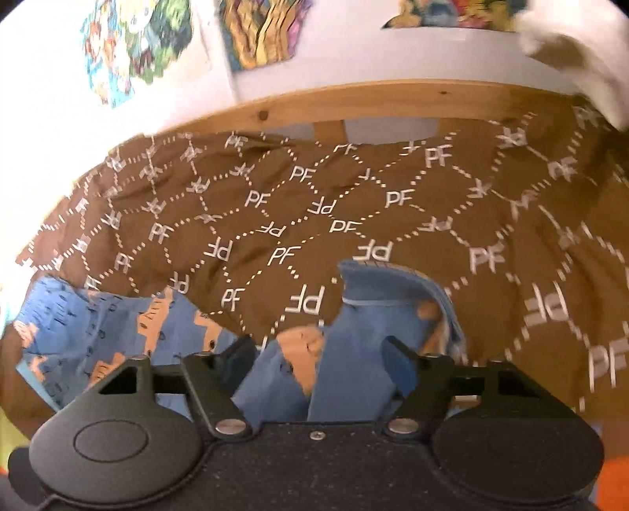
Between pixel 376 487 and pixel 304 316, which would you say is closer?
pixel 376 487

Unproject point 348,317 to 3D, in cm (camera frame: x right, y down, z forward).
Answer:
(2.2, 3.5, 21.9)

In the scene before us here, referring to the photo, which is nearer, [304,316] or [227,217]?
[304,316]

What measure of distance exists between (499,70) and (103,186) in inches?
26.56

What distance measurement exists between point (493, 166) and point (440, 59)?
0.223 m

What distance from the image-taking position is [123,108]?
1.900 ft

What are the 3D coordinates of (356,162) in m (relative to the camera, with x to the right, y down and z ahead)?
(0.051, -0.149, 0.384)

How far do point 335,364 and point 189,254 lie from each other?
0.248 meters

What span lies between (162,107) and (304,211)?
509mm

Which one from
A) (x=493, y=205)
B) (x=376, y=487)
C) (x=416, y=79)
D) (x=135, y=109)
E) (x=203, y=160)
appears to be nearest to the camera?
(x=376, y=487)

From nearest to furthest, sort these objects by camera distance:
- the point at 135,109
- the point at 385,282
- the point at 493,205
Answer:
the point at 385,282, the point at 493,205, the point at 135,109

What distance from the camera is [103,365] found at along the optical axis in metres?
0.281

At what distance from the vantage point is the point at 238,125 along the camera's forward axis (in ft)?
1.512

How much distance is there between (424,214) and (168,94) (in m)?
0.624

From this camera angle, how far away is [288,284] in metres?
0.273

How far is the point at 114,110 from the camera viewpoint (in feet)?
1.938

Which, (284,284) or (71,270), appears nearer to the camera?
(284,284)

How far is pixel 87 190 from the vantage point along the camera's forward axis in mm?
380

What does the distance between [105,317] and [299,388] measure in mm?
301

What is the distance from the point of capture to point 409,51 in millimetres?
347

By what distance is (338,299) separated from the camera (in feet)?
0.801

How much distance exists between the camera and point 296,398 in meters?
0.187

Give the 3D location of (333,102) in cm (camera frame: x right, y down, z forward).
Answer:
(2.2, -25.6, 39.1)
